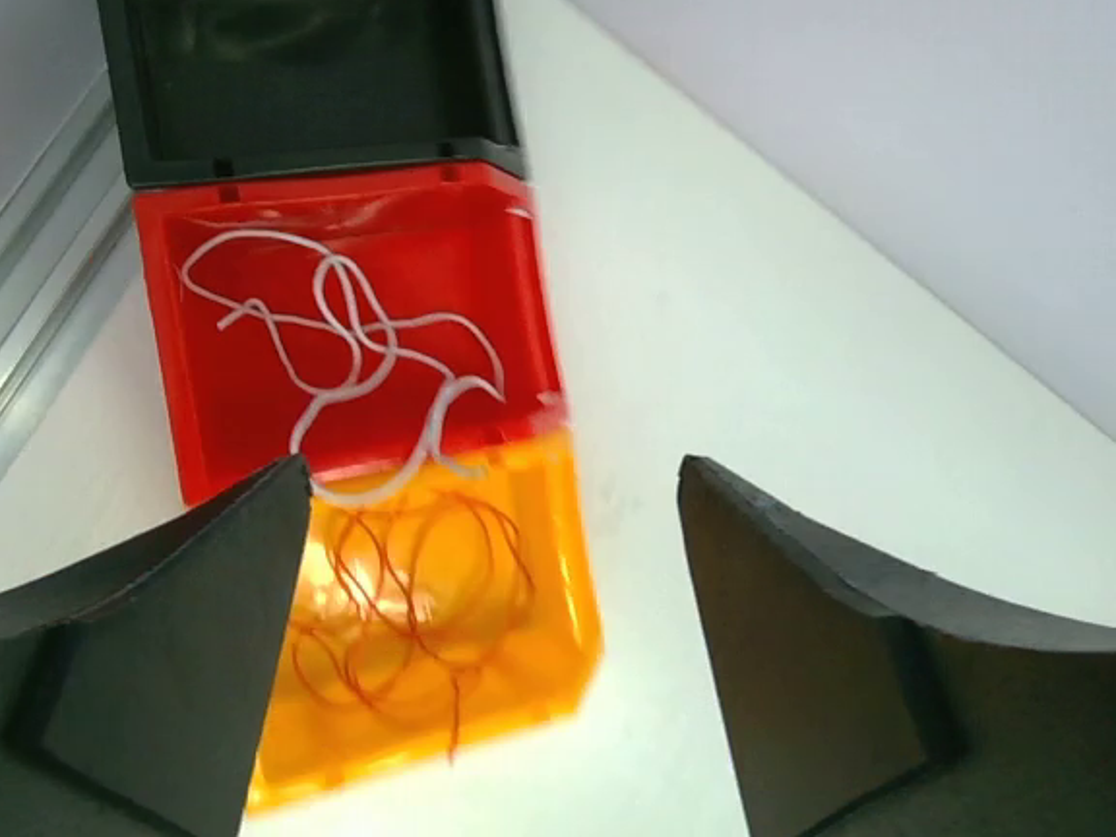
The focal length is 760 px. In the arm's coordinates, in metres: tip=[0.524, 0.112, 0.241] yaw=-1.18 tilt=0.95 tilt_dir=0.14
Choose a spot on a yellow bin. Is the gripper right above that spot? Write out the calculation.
Yellow bin: pixel (446, 615)
Going straight down, the gripper lands at: (360, 435)
Offset right in the picture ≈ 0.053 m
Offset up in the picture ≈ -0.095 m
Picture right, in the arm's axes = (cos(yaw), sin(yaw)) = (cos(-1.18), sin(-1.18)) = (0.381, -0.925)
Picture up, in the arm's axes = (-sin(yaw), cos(yaw)) = (0.925, 0.381)
Move = offset right × picture right + offset up × picture up = 0.053 × (0.381, -0.925) + (-0.095) × (0.925, 0.381) = (-0.068, -0.085) m
Target = tip + move = (0.524, 0.112) + (-0.068, -0.085) = (0.456, 0.027) m
Distance to move = √((-0.068)² + (-0.085)²) = 0.109 m
Lined up (within 0.02 m)? 0.109 ≥ 0.02, so no
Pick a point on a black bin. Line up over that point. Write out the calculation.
Black bin: pixel (283, 41)
Going straight down, the gripper lands at: (360, 435)
Offset right in the picture ≈ -0.028 m
Offset up in the picture ≈ 0.192 m
Picture right, in the arm's axes = (cos(yaw), sin(yaw)) = (cos(-1.18), sin(-1.18)) = (0.381, -0.925)
Picture up, in the arm's axes = (-sin(yaw), cos(yaw)) = (0.925, 0.381)
Move = offset right × picture right + offset up × picture up = -0.028 × (0.381, -0.925) + 0.192 × (0.925, 0.381) = (0.167, 0.099) m
Target = tip + move = (0.524, 0.112) + (0.167, 0.099) = (0.691, 0.211) m
Distance to move = √(0.167² + 0.099²) = 0.194 m
Lined up already (within 0.02 m)? 0.194 ≥ 0.02, so no
